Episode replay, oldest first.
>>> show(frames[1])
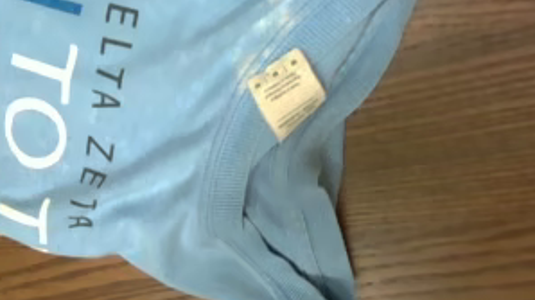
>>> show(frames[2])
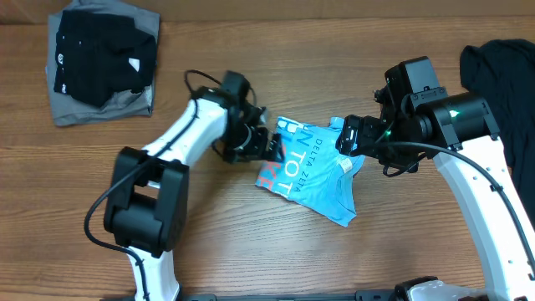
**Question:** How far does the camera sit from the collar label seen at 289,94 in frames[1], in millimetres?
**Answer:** 281 millimetres

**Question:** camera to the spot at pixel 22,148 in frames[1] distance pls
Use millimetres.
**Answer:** 294 millimetres

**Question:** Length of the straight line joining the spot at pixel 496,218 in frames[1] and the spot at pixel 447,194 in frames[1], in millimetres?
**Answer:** 24 millimetres

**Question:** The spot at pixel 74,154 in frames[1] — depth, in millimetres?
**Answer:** 293 millimetres

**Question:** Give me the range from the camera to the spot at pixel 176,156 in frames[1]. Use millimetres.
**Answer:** 289 millimetres

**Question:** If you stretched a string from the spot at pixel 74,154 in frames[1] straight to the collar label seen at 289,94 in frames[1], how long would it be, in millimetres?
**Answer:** 113 millimetres

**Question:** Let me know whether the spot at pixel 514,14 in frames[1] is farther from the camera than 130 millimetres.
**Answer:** yes

